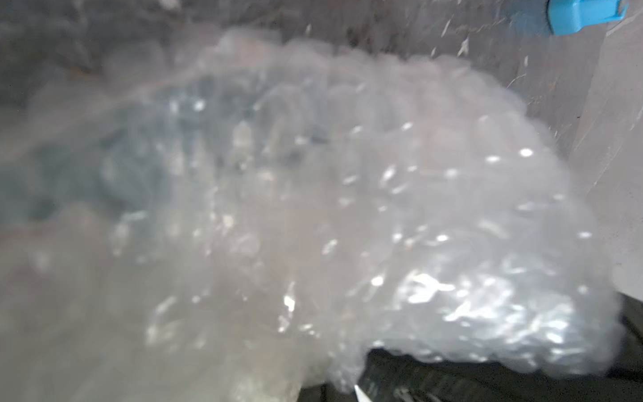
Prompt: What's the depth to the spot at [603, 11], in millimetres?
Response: 230 mm

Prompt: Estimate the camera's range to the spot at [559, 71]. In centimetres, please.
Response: 30.7 cm

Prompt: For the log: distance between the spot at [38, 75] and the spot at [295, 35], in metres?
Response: 0.055 m

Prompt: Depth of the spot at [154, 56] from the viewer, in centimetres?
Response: 6.2 cm

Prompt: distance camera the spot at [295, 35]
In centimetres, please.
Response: 8.1 cm

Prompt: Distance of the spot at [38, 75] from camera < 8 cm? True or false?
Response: true

